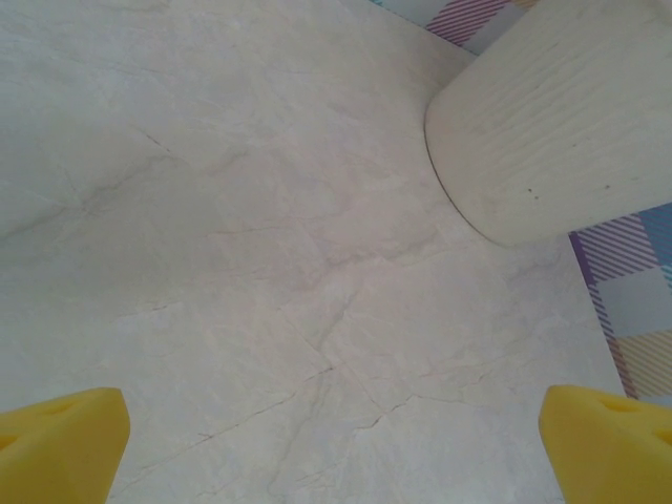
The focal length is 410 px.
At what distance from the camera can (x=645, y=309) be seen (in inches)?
23.55

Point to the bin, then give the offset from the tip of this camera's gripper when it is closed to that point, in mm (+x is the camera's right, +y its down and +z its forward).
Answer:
[557, 116], offset (196, -154, 261)

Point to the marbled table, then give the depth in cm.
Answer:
(210, 210), 28.4 cm

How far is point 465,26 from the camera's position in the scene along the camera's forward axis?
1.975ft

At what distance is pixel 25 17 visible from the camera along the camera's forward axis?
253 millimetres

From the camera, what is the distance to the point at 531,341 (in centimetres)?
46.0

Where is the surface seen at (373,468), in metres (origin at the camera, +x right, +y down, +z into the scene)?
(0.030, 0.152, 0.288)

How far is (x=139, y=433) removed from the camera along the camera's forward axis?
0.215 meters

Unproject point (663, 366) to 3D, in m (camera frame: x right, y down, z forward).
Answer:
(0.474, 0.162, 0.580)

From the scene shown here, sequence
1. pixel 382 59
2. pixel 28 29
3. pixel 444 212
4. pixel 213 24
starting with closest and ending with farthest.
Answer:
pixel 28 29, pixel 213 24, pixel 444 212, pixel 382 59

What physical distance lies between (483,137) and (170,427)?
37.1cm

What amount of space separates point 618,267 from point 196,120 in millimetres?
643

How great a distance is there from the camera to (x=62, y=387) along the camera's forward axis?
0.203 meters

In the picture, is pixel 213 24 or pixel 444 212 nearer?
pixel 213 24

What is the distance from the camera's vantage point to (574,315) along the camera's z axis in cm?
54.3

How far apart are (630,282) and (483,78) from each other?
0.422 m

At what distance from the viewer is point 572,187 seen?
0.376 meters

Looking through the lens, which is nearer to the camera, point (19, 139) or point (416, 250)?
point (19, 139)

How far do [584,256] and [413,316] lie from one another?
1.507 feet
